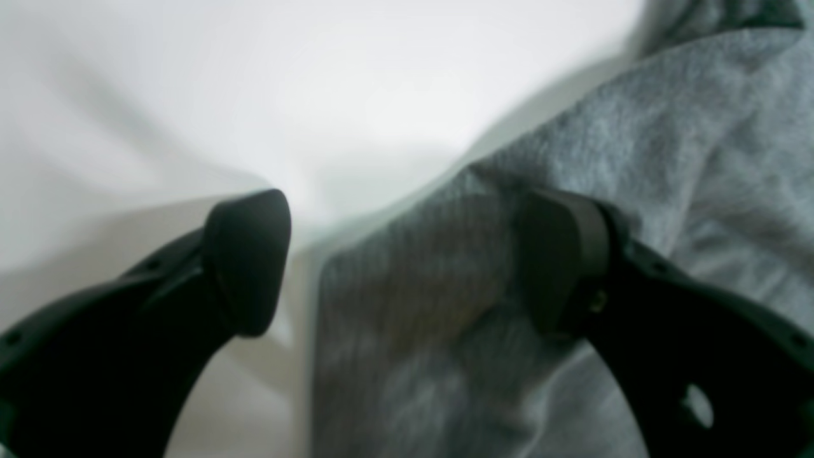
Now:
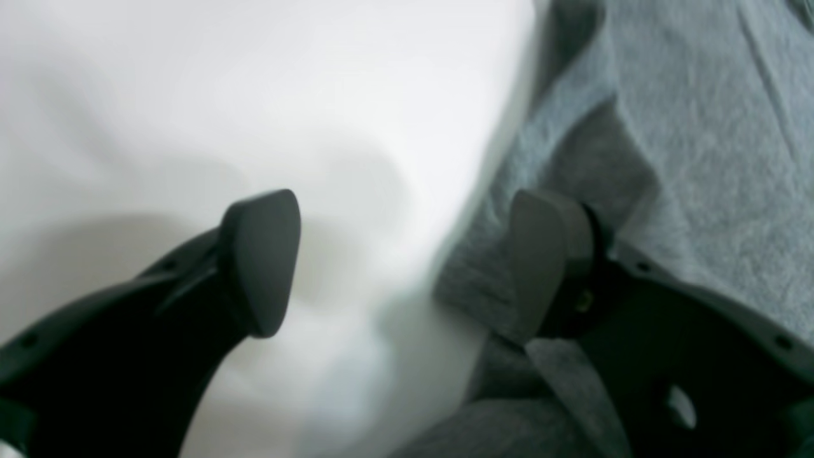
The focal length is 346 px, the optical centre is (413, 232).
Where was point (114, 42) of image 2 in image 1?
out of view
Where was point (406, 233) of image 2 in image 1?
hidden
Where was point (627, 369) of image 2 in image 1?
on the gripper
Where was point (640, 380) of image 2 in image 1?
on the gripper
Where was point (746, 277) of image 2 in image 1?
out of view
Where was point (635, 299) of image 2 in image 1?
on the gripper
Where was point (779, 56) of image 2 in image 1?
out of view
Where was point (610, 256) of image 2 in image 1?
on the gripper
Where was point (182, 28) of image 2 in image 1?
out of view
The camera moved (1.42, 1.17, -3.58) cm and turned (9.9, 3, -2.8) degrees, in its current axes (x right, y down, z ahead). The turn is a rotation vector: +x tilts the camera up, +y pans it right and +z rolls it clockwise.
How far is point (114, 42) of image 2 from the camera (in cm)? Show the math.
Match in image 1: out of view, so can't triangulate
Depth ≈ 15.2 cm
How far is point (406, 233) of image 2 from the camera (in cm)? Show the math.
Match in image 1: hidden, so can't triangulate
Depth ≈ 16.0 cm
